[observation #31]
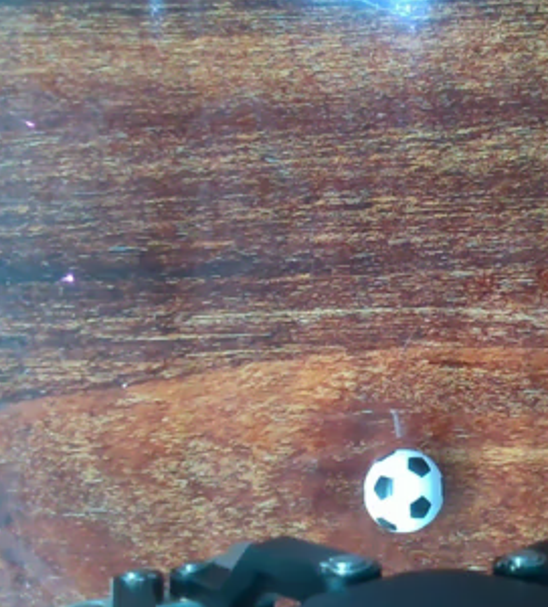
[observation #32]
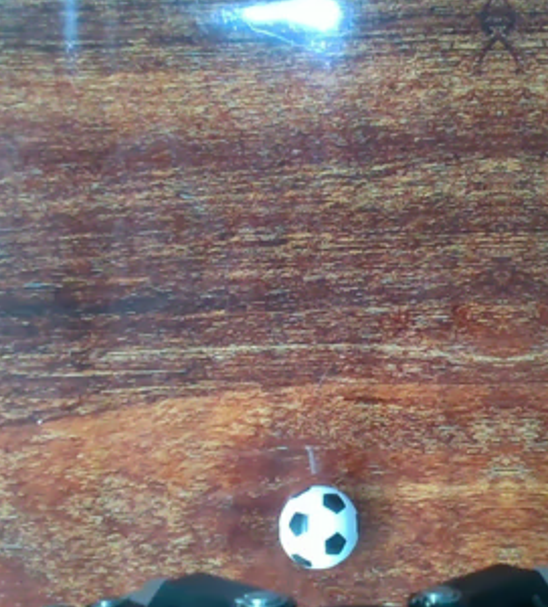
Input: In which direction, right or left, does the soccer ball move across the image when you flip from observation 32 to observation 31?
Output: right
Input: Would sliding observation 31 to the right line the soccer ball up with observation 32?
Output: no
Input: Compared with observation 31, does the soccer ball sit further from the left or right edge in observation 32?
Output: right
